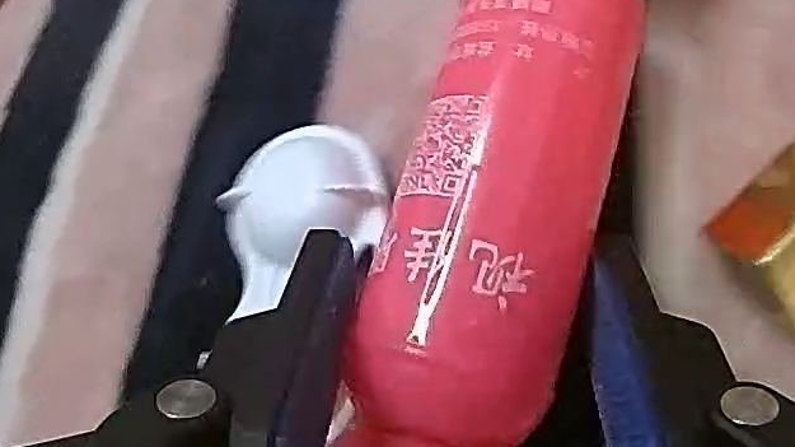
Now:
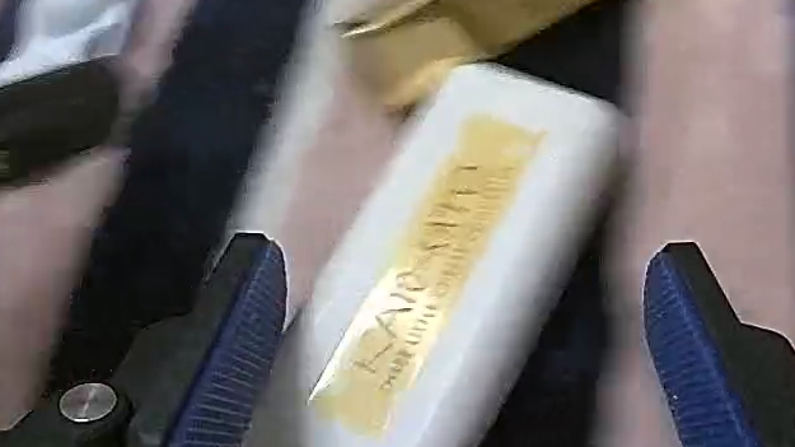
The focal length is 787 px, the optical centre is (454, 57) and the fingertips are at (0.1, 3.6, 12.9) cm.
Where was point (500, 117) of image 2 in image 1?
out of view
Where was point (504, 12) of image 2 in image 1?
out of view
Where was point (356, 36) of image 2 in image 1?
[750, 258]
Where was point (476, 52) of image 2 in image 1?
out of view
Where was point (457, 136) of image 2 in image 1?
out of view
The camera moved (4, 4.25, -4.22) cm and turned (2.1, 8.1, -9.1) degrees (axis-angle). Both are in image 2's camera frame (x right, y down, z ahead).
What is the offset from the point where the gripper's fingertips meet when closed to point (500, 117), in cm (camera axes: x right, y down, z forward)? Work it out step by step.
In image 1: out of view, so can't triangulate
Depth ≈ 13.5 cm
Right of the camera = (x - centre x) · depth / focal length = (500 - 454) · 13.5 / 787 = 0.8 cm
Down from the camera = (y - centre y) · depth / focal length = (117 - 57) · 13.5 / 787 = 1.0 cm
From the fingertips = (right, down, depth) - fingertips = (0.8, 1.0, 13.5) - (0.1, 3.6, 12.9) = (0.7, -2.6, 0.6) cm
If I closed now, would that point be between the fingertips? no
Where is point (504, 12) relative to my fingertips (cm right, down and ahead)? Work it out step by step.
In image 1: out of view, so can't triangulate
Depth ≈ 15.5 cm
Right of the camera = (x - centre x) · depth / focal length = (504 - 454) · 15.5 / 787 = 1.0 cm
Down from the camera = (y - centre y) · depth / focal length = (12 - 57) · 15.5 / 787 = -0.9 cm
From the fingertips = (right, down, depth) - fingertips = (1.0, -0.9, 15.5) - (0.1, 3.6, 12.9) = (0.9, -4.5, 2.6) cm
If I closed now, would that point be between the fingertips? no
